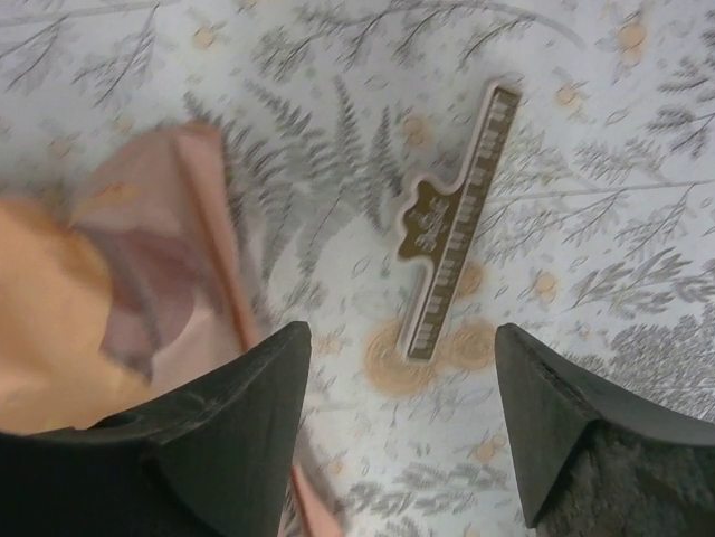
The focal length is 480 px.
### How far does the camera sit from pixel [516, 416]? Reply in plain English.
Around 0.117 meters.

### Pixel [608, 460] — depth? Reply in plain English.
Somewhere near 0.064 meters.

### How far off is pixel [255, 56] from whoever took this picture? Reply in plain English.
Roughly 0.235 meters from the viewpoint.

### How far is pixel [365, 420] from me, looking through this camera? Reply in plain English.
It's about 0.276 meters away.

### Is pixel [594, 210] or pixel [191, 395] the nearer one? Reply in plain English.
It looks like pixel [191, 395] is nearer.

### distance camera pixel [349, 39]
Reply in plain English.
Looks like 0.232 meters.

